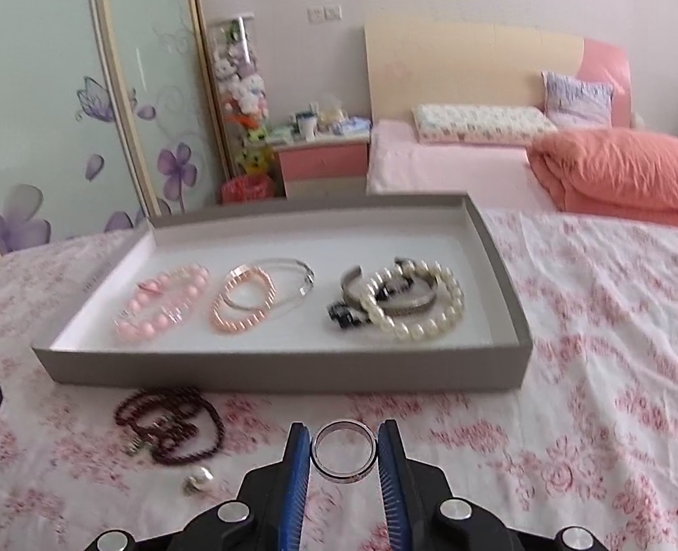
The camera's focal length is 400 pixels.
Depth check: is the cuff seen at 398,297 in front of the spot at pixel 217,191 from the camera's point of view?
Yes.
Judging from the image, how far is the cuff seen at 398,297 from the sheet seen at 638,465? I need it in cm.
19 centimeters.
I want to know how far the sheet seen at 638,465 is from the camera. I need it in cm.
14 centimeters.
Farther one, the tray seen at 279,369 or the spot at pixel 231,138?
The spot at pixel 231,138.
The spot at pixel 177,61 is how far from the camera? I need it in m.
1.70 meters.
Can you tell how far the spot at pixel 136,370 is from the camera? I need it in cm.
22 centimeters.
